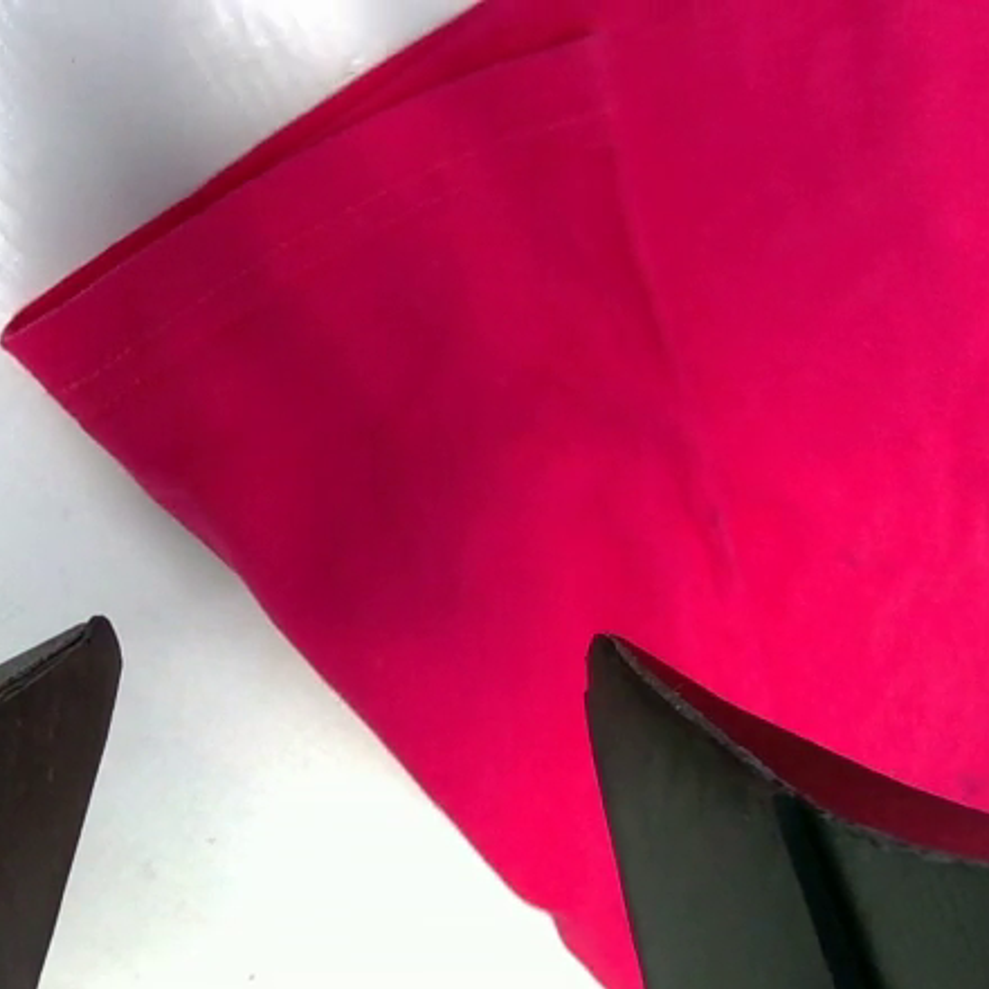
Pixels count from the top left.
Q1. need to line the fingers up with the red cloth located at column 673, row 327, which way, left or right?
A1. right

Q2. Would the red cloth remain out ahead of the end effector after it moves 160 mm forward?
A2. no

